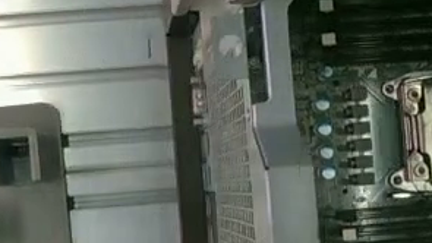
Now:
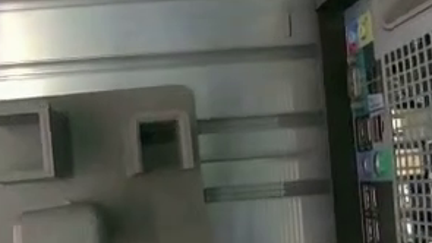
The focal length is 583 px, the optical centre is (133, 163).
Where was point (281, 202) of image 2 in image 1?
[139, 210]
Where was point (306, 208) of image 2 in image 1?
[162, 215]
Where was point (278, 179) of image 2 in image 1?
[137, 188]
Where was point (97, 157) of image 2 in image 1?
out of view
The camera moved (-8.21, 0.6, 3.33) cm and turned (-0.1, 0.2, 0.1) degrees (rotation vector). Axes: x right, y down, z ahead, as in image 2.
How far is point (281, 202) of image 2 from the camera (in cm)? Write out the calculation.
In image 1: (139, 210)
Lens distortion: small
Without the rotation = (139, 210) rotated by (0.1, -0.2, -0.1) degrees = (137, 209)
Disparity in x = 137 - 281 = -144 px
Pixels from centre = 137 - 133 = 4 px
Depth = (focal length · move right - pixels from centre · move ahead) / disparity = (583 · (-8.21) - 4 · 3.33) / (-144) = (-4786.43 - 13.32) / (-144) = -4799.75 / (-144) = 33.3 cm
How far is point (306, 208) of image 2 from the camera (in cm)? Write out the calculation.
In image 1: (162, 215)
Lens distortion: small
Without the rotation = (162, 215) rotated by (0.1, -0.2, -0.1) degrees = (160, 214)
Disparity in x = 160 - 306 = -146 px
Pixels from centre = 160 - 133 = 27 px
Depth = (focal length · move right - pixels from centre · move ahead) / disparity = (583 · (-8.21) - 27 · 3.33) / (-146) = (-4786.43 - 89.91) / (-146) = -4876.34 / (-146) = 33.4 cm
